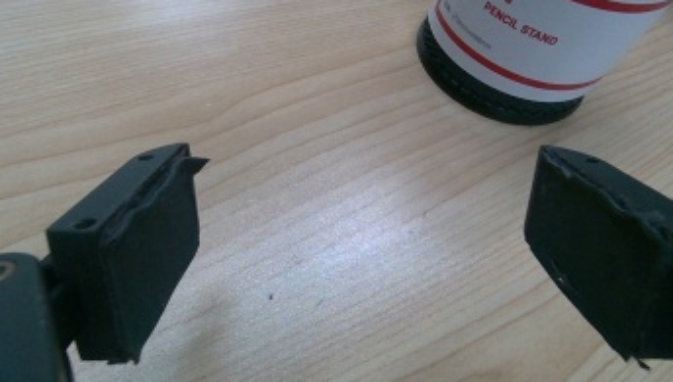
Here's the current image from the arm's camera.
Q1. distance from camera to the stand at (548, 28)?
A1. Roughly 0.145 m

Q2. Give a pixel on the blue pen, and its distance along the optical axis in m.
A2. Not in frame

